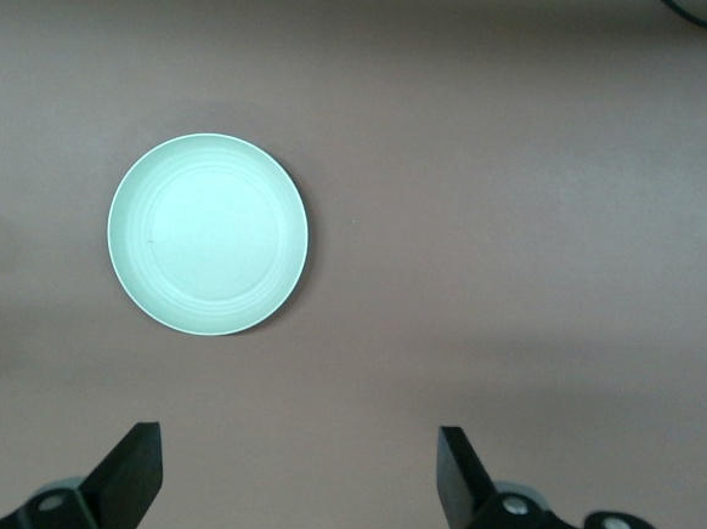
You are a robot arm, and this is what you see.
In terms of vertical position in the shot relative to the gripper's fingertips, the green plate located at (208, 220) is further up.
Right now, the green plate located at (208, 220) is 41.9 cm from the gripper tips.
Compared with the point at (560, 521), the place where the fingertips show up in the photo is higher.
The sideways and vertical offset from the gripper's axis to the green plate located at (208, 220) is 13.2 cm left and 6.6 cm up.
